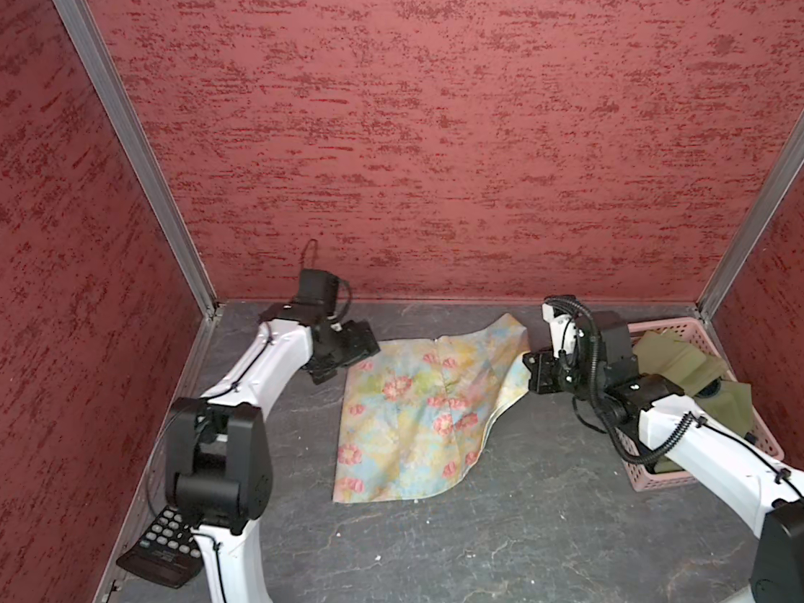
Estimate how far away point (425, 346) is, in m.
1.153
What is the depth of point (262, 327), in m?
0.675
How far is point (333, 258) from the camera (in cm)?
117.3
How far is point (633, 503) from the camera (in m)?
0.931
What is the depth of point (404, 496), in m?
0.923
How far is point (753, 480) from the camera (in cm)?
49.3
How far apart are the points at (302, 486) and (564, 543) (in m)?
0.470
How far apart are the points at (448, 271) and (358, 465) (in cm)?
49.2
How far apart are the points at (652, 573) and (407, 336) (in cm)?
66.1
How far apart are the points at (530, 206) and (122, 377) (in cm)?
84.0
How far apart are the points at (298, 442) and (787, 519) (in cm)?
79.4
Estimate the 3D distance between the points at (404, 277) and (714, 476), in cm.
83.2
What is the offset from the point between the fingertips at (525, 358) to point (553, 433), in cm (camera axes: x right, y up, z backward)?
7.8, -14.7, -13.6
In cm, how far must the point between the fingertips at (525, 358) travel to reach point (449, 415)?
22.1
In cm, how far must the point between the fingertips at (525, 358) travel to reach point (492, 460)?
22.3
